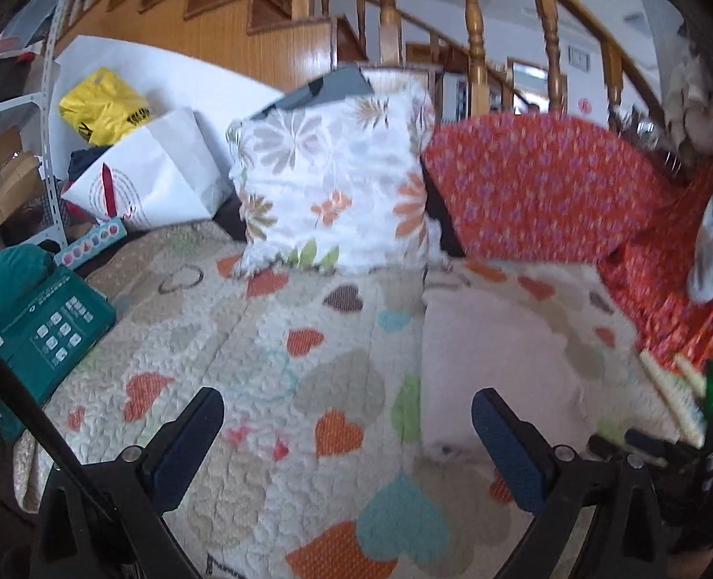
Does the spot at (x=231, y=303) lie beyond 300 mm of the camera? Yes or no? yes
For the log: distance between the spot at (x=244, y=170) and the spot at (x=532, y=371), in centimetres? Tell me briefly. Between the spot at (x=244, y=170) and the spot at (x=532, y=371), the distance is 67.7 cm.
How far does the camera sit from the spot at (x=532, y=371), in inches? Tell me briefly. The distance from the camera to the spot at (x=532, y=371) is 11.7 in.
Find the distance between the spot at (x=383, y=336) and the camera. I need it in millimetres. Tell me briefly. The camera is separated from the spot at (x=383, y=336) by 424 mm.
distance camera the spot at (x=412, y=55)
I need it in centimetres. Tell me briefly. In this image, the depth of the spot at (x=412, y=55) is roughly 160.8 cm.
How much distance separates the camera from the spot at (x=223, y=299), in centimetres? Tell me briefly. The range from the camera to the spot at (x=223, y=299) is 50.0 cm.
